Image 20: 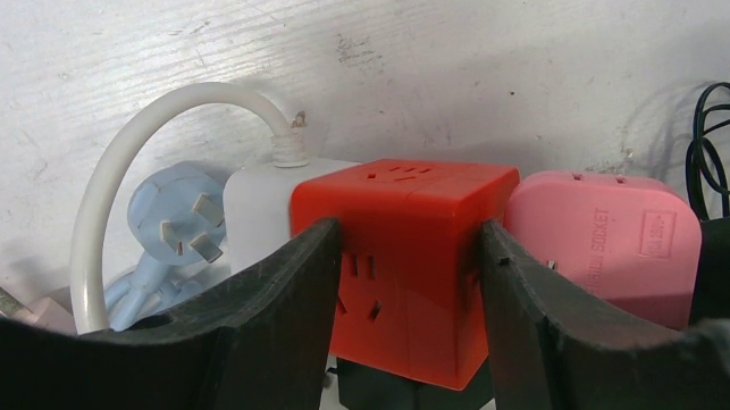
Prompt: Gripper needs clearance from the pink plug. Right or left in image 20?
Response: Left.

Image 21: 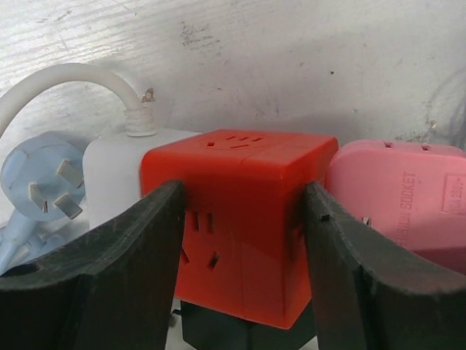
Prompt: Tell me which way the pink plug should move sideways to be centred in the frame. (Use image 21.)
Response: Left.

